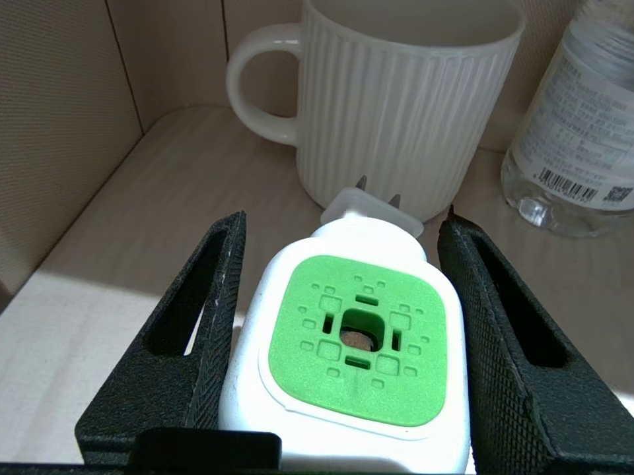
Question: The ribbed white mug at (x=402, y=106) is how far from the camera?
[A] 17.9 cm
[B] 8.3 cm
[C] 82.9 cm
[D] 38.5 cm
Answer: A

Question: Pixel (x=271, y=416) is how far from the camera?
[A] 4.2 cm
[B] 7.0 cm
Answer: B

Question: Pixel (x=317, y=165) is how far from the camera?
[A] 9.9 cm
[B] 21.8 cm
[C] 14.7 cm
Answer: B

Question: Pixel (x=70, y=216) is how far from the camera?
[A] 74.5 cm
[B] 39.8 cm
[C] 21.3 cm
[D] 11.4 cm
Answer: C

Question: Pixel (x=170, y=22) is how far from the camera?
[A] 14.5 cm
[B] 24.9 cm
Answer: B

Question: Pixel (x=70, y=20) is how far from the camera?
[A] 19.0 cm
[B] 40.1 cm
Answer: A

